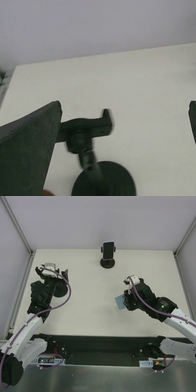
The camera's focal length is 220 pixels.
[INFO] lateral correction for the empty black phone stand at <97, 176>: left
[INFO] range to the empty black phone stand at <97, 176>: 29.5 cm
